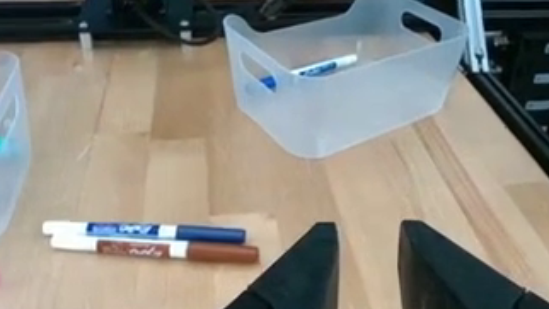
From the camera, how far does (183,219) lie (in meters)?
0.408

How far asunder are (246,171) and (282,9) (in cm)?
27.0

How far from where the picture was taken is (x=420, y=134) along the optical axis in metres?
0.504

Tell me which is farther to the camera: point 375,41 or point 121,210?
point 375,41

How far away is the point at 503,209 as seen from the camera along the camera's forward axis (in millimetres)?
421

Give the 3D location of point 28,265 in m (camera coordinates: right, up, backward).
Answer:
(-0.159, -0.072, -0.371)

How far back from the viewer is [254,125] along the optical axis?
1.671ft

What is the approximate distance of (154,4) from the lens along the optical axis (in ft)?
2.099

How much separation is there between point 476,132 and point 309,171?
17.2 centimetres

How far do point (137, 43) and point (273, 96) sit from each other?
0.822 feet

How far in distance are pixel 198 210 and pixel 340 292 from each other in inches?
4.92

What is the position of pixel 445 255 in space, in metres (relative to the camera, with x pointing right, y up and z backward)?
(0.027, -0.016, -0.086)

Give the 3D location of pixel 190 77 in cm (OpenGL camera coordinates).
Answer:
(-8.6, 7.9, -58.0)

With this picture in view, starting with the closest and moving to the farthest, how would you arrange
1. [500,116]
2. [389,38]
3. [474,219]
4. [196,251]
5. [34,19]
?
[196,251] < [474,219] < [500,116] < [389,38] < [34,19]

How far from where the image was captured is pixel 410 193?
17.12 inches

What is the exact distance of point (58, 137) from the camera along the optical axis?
489 millimetres

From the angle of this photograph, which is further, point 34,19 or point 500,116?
point 34,19

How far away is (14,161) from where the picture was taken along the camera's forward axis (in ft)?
1.349

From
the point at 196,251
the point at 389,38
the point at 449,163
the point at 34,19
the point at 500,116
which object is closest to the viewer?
the point at 196,251

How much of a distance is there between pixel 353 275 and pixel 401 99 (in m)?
0.185

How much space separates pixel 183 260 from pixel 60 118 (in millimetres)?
215

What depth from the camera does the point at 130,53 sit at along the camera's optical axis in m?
0.620
